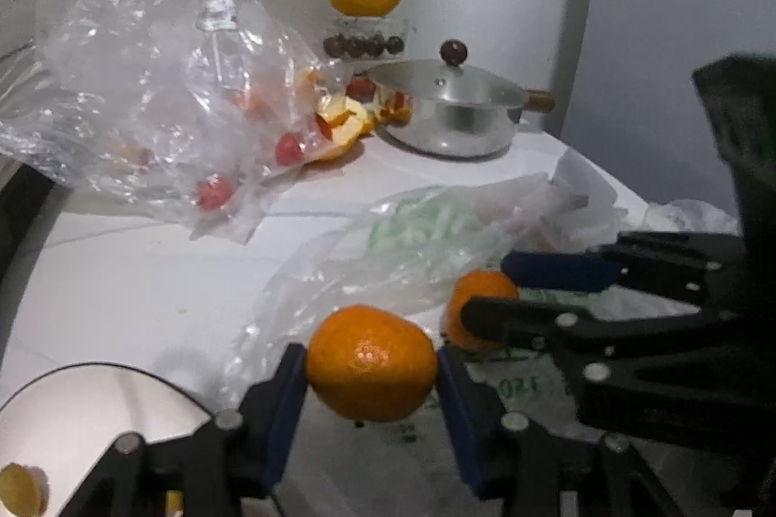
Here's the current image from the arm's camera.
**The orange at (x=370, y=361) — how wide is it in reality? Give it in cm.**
I'd put it at 4.2 cm.

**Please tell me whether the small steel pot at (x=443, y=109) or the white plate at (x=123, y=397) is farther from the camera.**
Looks like the small steel pot.

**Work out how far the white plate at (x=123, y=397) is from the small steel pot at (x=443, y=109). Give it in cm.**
I get 30.8 cm.

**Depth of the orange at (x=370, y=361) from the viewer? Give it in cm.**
Roughly 10.1 cm from the viewpoint.

